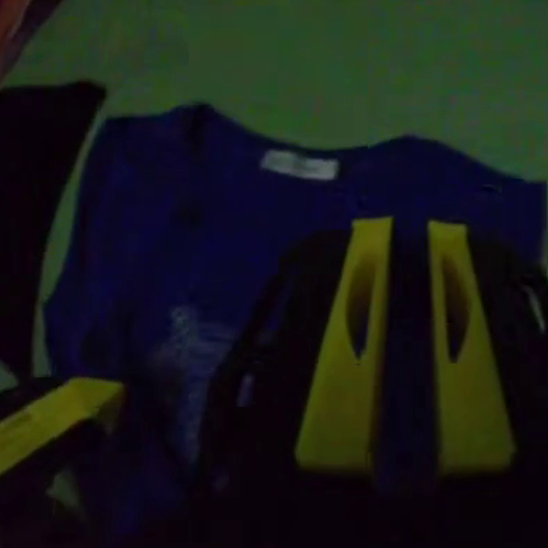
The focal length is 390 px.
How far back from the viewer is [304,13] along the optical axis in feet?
1.30

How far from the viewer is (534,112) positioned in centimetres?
27.5

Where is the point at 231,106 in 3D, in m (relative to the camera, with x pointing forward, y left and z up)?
(0.390, 0.051, 0.167)

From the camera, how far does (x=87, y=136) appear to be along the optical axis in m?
0.46

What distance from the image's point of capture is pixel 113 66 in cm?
48.8

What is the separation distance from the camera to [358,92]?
0.34 meters

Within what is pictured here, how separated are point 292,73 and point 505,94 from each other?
0.21 meters

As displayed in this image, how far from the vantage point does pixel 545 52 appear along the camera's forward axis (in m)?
0.28

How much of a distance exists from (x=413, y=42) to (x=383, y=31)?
0.04 metres

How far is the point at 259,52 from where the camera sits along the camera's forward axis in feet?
1.31

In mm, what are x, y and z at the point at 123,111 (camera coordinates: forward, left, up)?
(450, 191, 185)

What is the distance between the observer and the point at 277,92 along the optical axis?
37.4cm

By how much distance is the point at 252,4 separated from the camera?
431 mm

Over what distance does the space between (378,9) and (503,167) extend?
23.8 cm

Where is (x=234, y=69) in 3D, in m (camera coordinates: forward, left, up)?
(0.405, 0.055, 0.218)
